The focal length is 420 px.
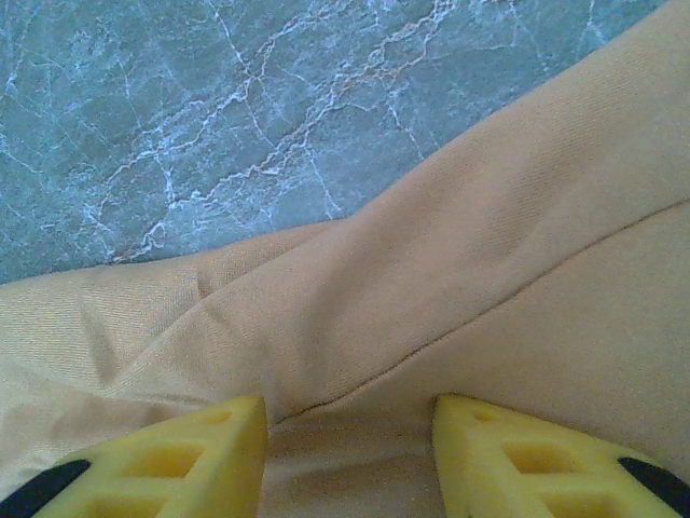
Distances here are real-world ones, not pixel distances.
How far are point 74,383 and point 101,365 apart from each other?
0.012 metres

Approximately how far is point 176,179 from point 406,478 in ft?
0.300

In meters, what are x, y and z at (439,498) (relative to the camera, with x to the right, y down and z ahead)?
(0.020, 0.054, 0.094)

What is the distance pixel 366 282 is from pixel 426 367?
0.071 feet

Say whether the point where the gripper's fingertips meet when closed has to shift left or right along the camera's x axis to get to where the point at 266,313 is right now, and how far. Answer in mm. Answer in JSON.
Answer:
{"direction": "left", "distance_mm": 19}

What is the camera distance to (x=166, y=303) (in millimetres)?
106

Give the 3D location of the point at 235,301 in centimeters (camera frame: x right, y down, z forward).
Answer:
(-2.7, 1.1, 9.8)

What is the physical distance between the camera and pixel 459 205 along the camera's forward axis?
0.084 m

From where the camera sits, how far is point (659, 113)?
0.074m

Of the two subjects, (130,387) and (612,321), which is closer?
(612,321)

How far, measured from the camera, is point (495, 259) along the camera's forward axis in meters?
0.082

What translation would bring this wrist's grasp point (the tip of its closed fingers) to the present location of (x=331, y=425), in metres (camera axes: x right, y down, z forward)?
(-0.005, 0.004, 0.003)

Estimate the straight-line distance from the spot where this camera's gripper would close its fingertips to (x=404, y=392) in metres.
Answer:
0.013

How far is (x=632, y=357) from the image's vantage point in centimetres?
8.3

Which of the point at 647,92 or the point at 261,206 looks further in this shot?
the point at 261,206

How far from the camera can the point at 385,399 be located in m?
0.091

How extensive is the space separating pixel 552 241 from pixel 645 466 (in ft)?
0.128

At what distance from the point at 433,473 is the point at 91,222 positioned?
110mm

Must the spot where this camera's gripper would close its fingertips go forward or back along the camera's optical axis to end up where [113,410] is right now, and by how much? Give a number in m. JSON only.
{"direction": "forward", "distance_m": 0.020}

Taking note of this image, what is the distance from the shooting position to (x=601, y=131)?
7.6 cm

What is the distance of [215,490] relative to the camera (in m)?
0.061

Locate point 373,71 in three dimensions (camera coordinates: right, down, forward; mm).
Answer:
(5, -40, 90)

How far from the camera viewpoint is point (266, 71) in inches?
3.82

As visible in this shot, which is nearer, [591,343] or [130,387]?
[591,343]

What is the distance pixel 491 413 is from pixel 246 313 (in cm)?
5.6
